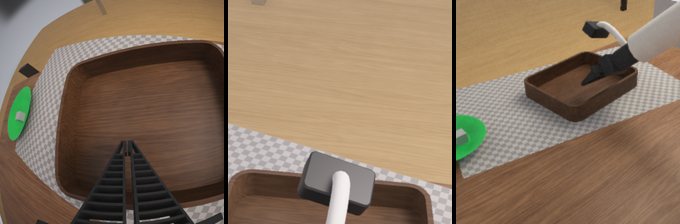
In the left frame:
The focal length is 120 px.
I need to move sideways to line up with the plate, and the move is 348 millimetres to the left.
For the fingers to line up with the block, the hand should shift 277 millimetres to the left.
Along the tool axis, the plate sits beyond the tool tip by 166 millimetres.
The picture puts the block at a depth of 229 millimetres.
